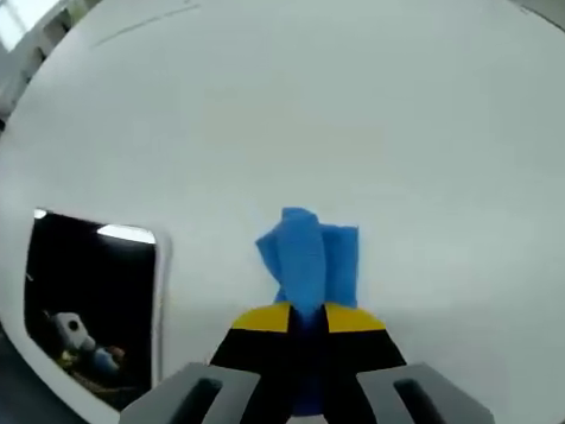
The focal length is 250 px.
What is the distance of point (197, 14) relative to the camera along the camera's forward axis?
10.74 inches

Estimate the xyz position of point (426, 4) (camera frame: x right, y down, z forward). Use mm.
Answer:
(213, -306, 227)

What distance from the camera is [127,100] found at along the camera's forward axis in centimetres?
22.6

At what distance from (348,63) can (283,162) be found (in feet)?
0.393

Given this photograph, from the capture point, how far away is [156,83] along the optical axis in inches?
8.89

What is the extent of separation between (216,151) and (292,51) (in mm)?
129

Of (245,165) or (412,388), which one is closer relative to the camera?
(412,388)

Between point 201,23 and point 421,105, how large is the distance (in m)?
0.302

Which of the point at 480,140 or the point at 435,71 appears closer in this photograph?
the point at 480,140

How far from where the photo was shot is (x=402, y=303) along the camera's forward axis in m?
0.132

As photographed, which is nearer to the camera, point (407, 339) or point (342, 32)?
point (407, 339)

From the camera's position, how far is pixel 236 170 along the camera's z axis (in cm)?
17.5

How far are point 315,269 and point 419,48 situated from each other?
252 millimetres

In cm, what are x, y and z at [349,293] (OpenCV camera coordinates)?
(3.3, 4.2, 11.8)

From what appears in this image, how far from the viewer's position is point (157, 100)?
0.706 ft

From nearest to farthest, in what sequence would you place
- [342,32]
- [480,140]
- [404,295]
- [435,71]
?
[404,295]
[480,140]
[435,71]
[342,32]

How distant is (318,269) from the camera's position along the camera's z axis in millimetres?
110

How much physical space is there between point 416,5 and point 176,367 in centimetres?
48.7

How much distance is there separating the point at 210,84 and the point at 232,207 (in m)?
0.129

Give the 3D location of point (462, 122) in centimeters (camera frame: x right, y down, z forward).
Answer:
(15.2, -7.3, 16.2)

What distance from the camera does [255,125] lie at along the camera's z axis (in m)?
0.185

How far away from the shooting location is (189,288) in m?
0.153

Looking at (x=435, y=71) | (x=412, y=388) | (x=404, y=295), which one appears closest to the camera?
(x=412, y=388)
